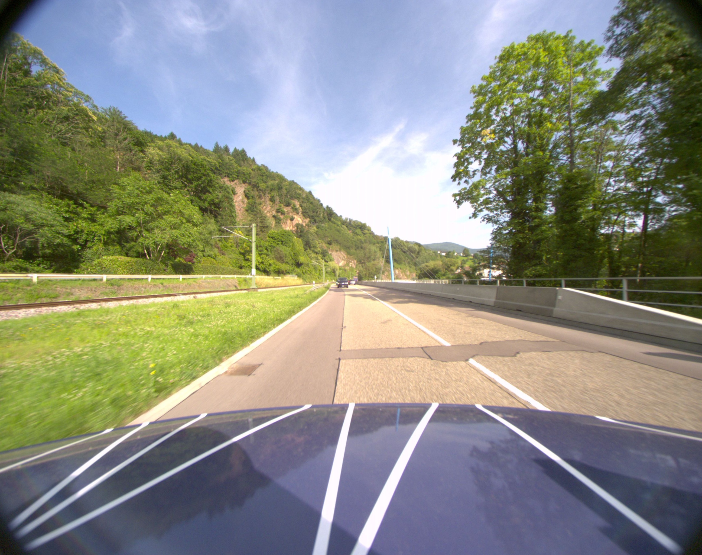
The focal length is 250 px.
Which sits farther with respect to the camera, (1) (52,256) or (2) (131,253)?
(2) (131,253)

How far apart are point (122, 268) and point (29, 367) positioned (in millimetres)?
25696

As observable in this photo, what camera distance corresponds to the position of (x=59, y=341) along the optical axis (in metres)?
5.93

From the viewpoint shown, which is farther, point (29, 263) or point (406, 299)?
point (29, 263)

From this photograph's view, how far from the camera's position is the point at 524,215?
17835mm

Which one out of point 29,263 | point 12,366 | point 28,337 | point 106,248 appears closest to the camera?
point 12,366

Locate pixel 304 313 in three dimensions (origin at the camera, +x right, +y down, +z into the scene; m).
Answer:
(-2.36, 1.63, 12.25)

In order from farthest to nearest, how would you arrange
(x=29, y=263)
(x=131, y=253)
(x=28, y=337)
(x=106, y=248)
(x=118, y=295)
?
1. (x=131, y=253)
2. (x=106, y=248)
3. (x=29, y=263)
4. (x=118, y=295)
5. (x=28, y=337)

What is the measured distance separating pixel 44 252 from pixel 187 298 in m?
15.8

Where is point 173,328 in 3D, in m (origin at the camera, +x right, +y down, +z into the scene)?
(-5.22, 1.42, 7.20)

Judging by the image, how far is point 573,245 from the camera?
1165 cm

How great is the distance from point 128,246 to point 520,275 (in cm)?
4760

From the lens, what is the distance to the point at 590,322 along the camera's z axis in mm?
6372

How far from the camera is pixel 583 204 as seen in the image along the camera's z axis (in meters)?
11.3

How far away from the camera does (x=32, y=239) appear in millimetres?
23016

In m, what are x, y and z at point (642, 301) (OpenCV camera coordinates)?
(12.01, 0.86, 10.20)

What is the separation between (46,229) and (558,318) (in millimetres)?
34119

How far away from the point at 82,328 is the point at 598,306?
14172mm

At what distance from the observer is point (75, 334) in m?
6.56

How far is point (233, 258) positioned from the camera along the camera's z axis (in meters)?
53.8

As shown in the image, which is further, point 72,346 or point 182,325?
point 182,325

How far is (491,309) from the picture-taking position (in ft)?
35.2

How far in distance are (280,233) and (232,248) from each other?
73.9 ft
